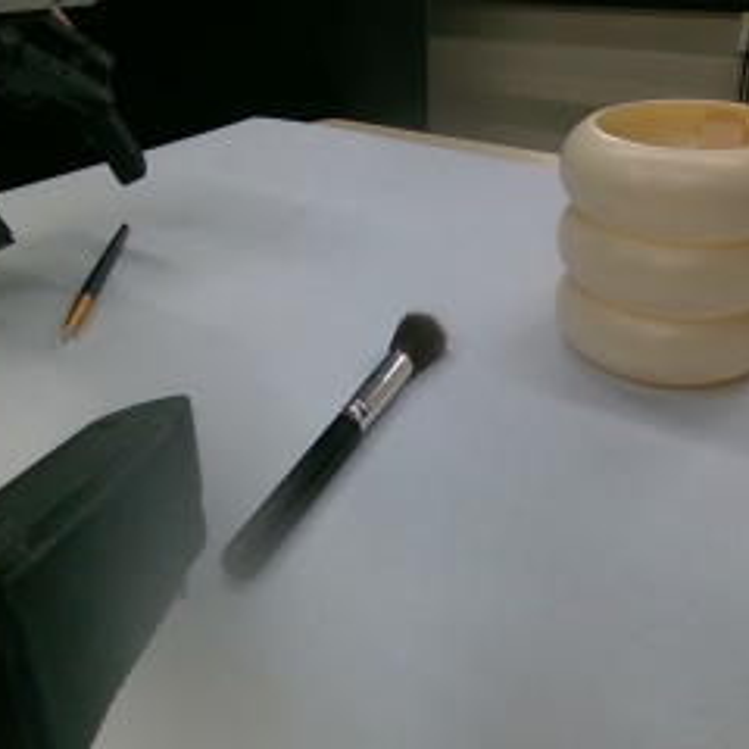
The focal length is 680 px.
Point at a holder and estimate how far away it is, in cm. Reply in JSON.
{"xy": [691, 238], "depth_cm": 24.7}
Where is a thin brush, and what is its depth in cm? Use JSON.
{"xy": [98, 279], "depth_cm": 38.3}
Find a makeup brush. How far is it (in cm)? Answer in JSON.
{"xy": [338, 438], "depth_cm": 25.5}
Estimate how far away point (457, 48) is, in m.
1.768
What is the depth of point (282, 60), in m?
1.221
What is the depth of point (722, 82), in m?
1.436
